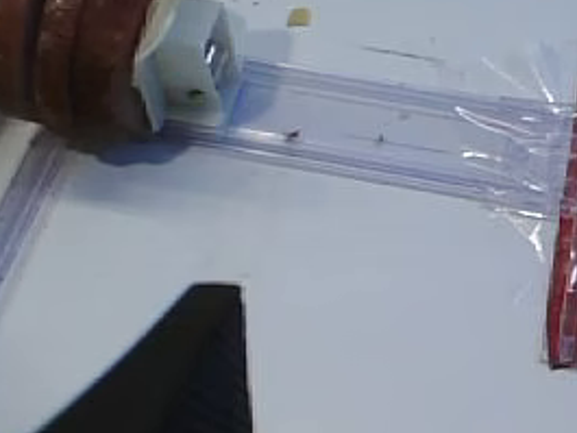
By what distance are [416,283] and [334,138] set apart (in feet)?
0.188

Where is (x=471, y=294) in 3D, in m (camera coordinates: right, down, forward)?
(0.053, 0.023, 0.311)

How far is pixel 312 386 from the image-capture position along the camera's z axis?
30.3 cm

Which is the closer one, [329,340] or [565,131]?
[329,340]

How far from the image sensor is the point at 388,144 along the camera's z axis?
0.338m

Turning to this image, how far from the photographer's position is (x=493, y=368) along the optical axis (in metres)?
0.300

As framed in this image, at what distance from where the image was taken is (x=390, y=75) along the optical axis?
35.1 cm

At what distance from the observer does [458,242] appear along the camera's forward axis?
31.9 centimetres

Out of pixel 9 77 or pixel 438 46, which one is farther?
pixel 438 46

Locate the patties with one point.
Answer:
(77, 31)

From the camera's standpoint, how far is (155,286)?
0.323m

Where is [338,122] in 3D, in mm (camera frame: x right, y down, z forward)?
(16, -30, 344)

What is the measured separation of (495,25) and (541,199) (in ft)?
0.230

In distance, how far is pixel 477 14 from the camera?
361 mm

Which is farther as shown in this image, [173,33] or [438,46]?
[438,46]

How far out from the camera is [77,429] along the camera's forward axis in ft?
0.299

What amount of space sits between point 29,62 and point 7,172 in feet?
0.167

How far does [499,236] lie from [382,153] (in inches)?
1.83
